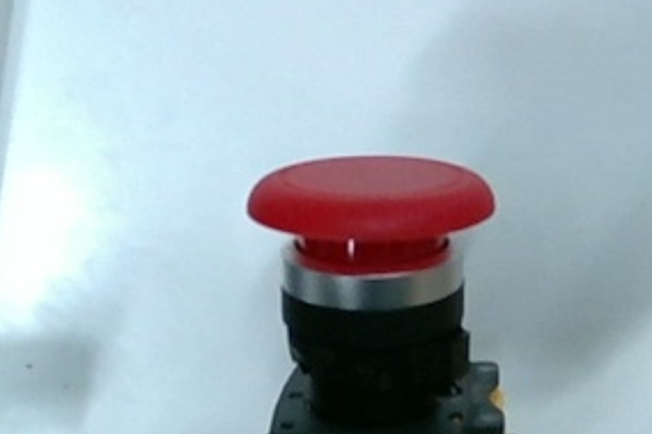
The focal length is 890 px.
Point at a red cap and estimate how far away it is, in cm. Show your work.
Pixel: (363, 214)
Endpoints: (251, 214), (490, 214)
Apparent size = 490 - 251 = 239 px
Physical size ≈ 3.9 cm
Distance = focal length × physical size / apparent size = 890 × 3.9 / 239 = 14.5 cm
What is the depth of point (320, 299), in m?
0.140
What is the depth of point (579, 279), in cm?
26.4
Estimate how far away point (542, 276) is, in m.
0.264
